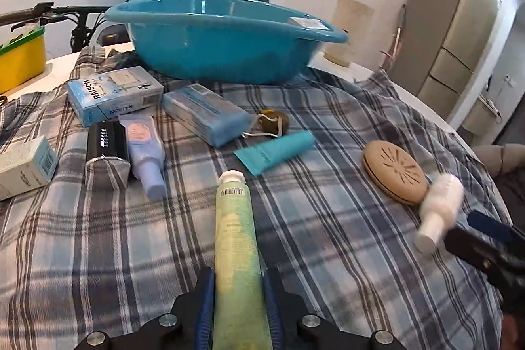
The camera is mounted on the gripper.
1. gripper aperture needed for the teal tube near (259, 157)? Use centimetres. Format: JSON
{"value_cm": 2.1}
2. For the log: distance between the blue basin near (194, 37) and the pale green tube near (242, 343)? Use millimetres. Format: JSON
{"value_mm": 251}
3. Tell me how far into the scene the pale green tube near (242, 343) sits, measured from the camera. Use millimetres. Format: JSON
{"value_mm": 91}
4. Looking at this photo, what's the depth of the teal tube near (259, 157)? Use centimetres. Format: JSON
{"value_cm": 18.3}
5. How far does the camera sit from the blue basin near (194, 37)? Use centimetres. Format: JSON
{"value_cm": 19.1}
